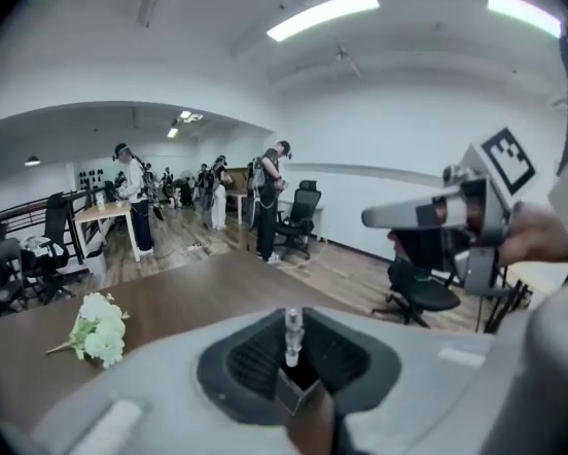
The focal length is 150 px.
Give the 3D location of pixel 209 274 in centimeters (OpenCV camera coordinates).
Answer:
(-28.3, 17.6, 54.3)

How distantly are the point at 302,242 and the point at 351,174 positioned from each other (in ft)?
4.716

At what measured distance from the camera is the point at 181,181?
464.6cm

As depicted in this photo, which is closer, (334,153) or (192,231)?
(334,153)

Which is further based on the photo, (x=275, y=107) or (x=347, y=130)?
(x=275, y=107)

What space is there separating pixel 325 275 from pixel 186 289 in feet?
5.714

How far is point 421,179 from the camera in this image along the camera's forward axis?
1758 mm

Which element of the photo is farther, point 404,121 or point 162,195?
point 162,195

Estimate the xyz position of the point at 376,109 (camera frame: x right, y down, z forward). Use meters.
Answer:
(1.402, -1.841, 1.855)

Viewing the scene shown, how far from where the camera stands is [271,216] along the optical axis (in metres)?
1.934

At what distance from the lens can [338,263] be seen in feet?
7.318

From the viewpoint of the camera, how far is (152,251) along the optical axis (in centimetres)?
197.1

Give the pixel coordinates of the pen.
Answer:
(289,339)

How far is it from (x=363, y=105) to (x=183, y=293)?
308.6cm

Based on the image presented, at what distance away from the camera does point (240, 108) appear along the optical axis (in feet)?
7.544

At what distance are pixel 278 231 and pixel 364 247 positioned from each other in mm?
1561

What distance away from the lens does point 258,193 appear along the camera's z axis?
1.855 meters

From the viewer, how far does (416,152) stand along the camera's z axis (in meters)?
1.678
